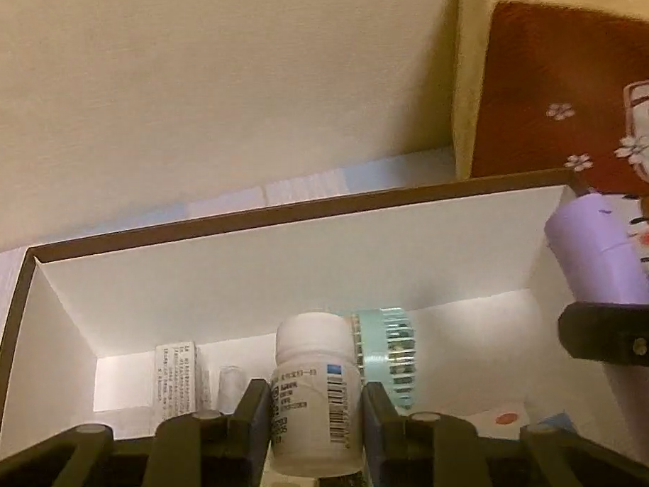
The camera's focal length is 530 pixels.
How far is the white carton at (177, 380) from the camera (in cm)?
32.2
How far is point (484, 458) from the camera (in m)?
0.083
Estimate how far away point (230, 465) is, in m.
0.098
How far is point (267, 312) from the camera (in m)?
0.353
